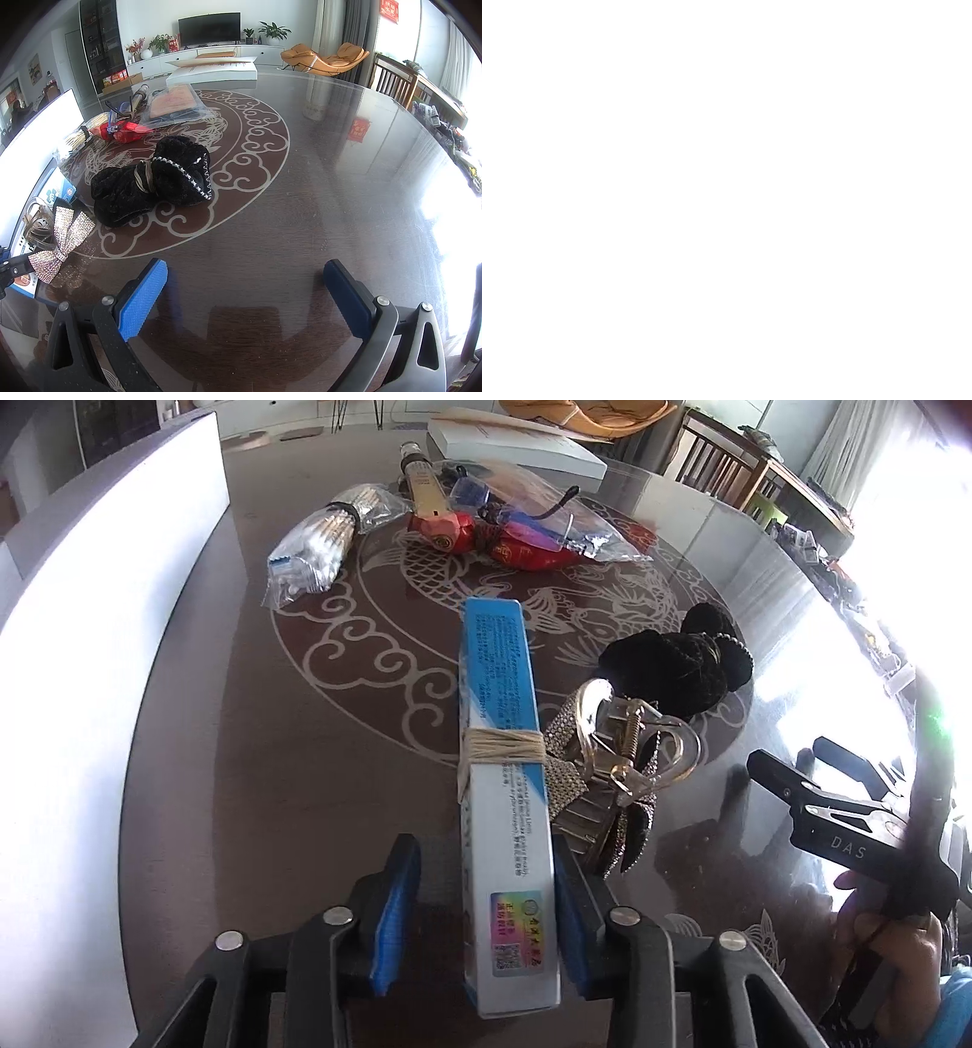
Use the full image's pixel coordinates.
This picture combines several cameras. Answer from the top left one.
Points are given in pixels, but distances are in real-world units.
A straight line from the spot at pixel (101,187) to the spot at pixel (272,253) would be 5.3 inches long.
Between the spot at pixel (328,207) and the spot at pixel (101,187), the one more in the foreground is the spot at pixel (101,187).
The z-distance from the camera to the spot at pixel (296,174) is 6.4 inches.
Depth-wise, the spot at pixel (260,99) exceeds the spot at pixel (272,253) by 5.6 inches.
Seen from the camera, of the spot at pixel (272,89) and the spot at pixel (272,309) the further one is the spot at pixel (272,89).
